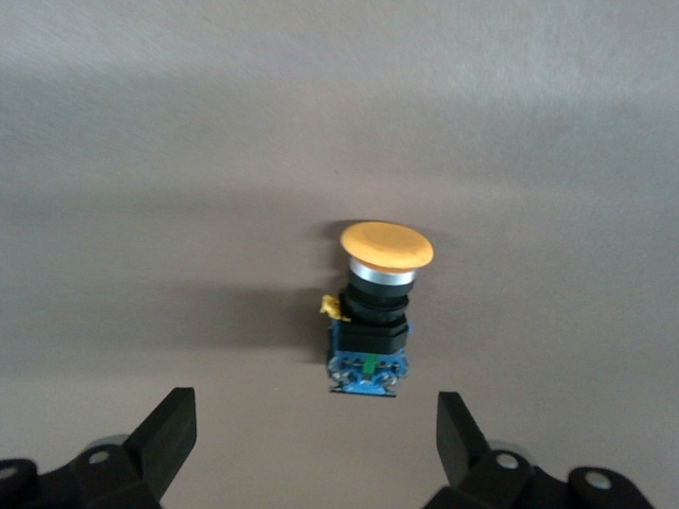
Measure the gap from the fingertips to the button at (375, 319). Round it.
My estimate: 5 centimeters.
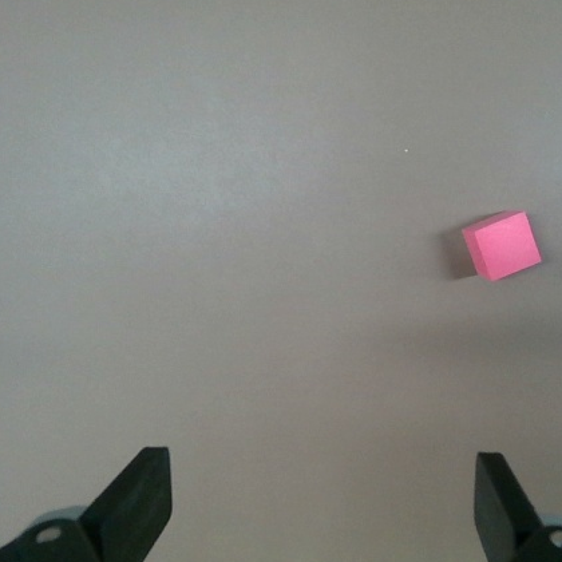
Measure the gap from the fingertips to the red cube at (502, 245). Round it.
My estimate: 45 centimeters.
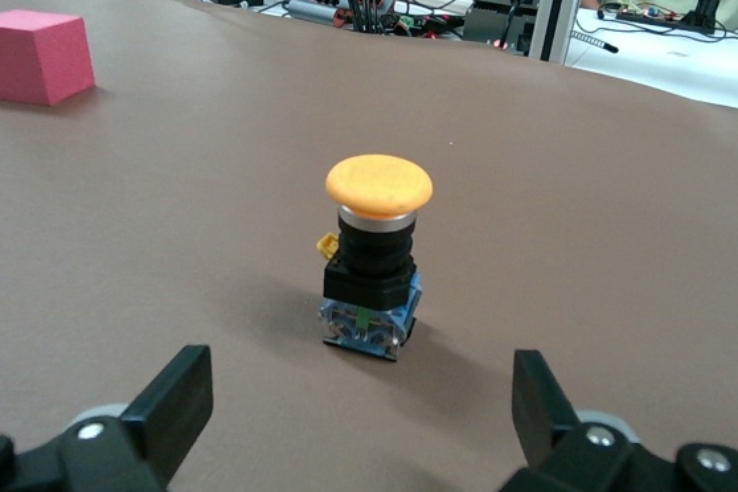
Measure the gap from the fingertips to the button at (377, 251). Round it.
My estimate: 4 centimeters.
